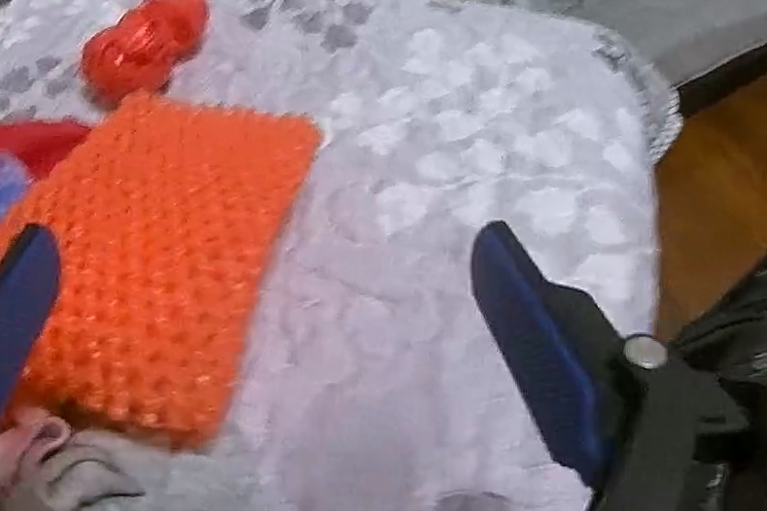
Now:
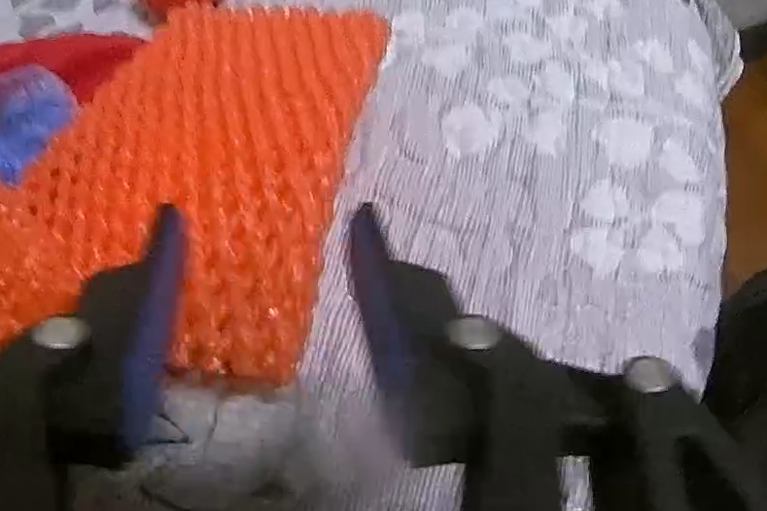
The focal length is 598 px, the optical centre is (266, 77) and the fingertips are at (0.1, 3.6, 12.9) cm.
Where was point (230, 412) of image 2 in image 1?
[177, 466]
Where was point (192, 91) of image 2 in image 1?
[138, 178]
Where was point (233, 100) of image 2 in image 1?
[175, 187]
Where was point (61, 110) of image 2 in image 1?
[19, 190]
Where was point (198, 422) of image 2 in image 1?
[151, 475]
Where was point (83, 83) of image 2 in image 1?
[38, 164]
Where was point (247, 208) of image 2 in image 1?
[184, 288]
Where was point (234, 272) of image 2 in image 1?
[170, 343]
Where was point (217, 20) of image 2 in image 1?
[161, 110]
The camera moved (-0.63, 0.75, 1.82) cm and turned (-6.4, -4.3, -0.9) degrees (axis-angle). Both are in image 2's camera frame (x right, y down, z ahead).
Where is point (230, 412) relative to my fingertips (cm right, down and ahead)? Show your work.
In image 1: (177, 466)
Lens distortion: too large to triangulate
Depth by eye ~ 13.2 cm
Right of the camera ~ -0.9 cm
Down from the camera ~ 8.4 cm
Offset = (right, down, depth) - fingertips = (-0.9, 8.4, 13.2) - (0.1, 3.6, 12.9) = (-1.0, 4.8, 0.3) cm
Would the fingertips close on that exact spot? no
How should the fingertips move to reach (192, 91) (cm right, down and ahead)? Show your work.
In image 1: (138, 178)
Lens distortion: too large to triangulate
Depth by eye ~ 18.7 cm
Right of the camera = (x - centre x) * depth / focal length = (192 - 266) * 18.7 / 598 = -2.3 cm
Down from the camera = (y - centre y) * depth / focal length = (91 - 77) * 18.7 / 598 = 0.4 cm
Offset = (right, down, depth) - fingertips = (-2.3, 0.4, 18.7) - (0.1, 3.6, 12.9) = (-2.4, -3.2, 5.8) cm
Would the fingertips close on that exact spot? no
